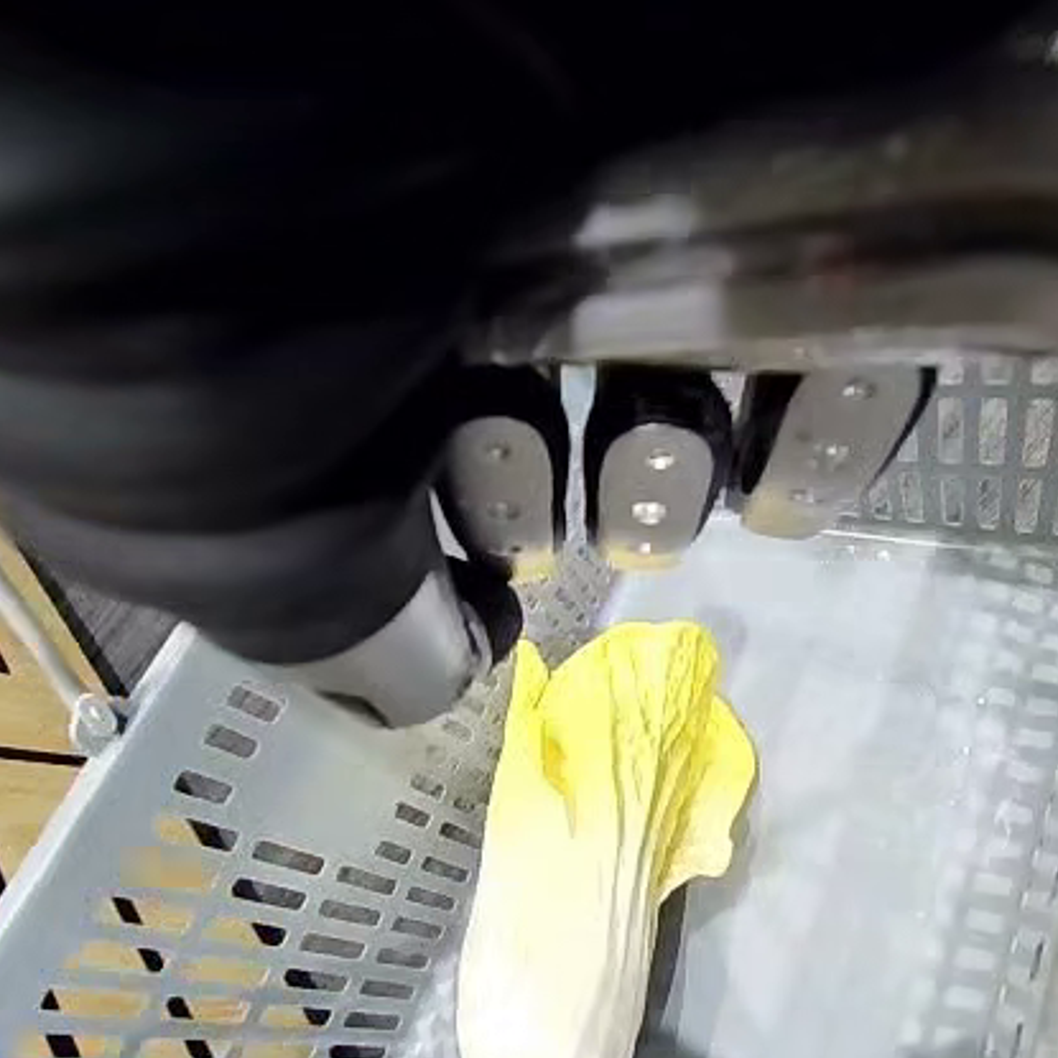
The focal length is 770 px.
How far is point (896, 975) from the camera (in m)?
0.27
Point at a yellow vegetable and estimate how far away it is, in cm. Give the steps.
Location: (625, 766)
Endpoints: (484, 844), (685, 881)
Size in the image = √((685 - 484)² + (881 - 844)²) = 204 px
Real size ≈ 7.3 cm
Depth = focal length × real size / size in the image = 770 × 7.3 / 204 = 27.6 cm
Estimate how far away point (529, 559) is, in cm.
10.5
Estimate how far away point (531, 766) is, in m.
0.29
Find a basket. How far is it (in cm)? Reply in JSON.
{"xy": [123, 1018], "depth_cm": 23.6}
